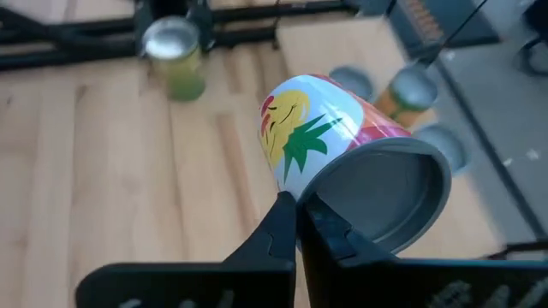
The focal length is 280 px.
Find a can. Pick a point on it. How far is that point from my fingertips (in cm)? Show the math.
Where the fingertips would meet: at (298, 203), depth ≈ 10.9 cm
Can: at (172, 34), depth ≈ 36.7 cm
Ahead = object depth − fingertip depth = 36.7 − 10.9 = 25.8 cm
Right of the fingertips ≈ -14.1 cm
Down from the fingertips ≈ -18.0 cm
Distance = √(ahead² + right² + down²) = √(25.8² + (-14.1)² + (-18.0)²) = 34.5 cm
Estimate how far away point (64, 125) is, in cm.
40.2
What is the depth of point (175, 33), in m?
0.368
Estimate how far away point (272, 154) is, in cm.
12.7
